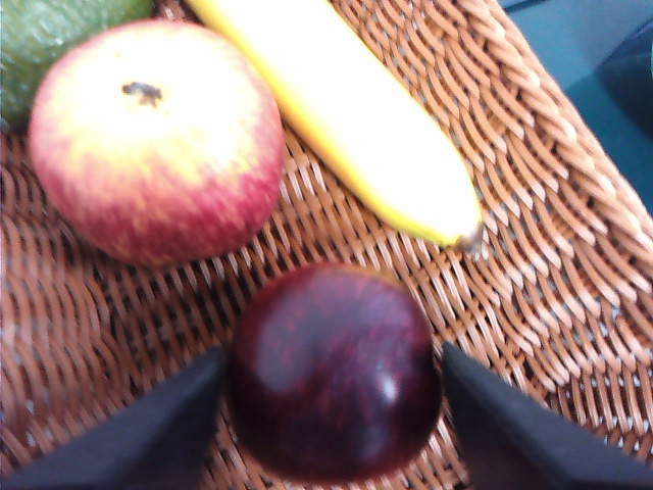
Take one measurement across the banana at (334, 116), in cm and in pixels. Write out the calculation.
Actual span ≈ 3.8 cm
Edge pixels: (306, 142), (387, 69)
Span in pixels = √((387 - 306)² + (142 - 69)²) = 109 px
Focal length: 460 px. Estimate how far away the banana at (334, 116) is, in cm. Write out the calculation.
Distance = focal length × actual span / span in pixels = 460 × 3.8 / 109 = 16.0 cm
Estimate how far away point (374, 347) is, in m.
0.107
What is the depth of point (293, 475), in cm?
10.6
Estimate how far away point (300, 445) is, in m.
0.102
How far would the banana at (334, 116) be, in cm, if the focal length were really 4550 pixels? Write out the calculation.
Distance = focal length × actual span / span in pixels = 4550 × 3.8 / 109 = 158.6 cm
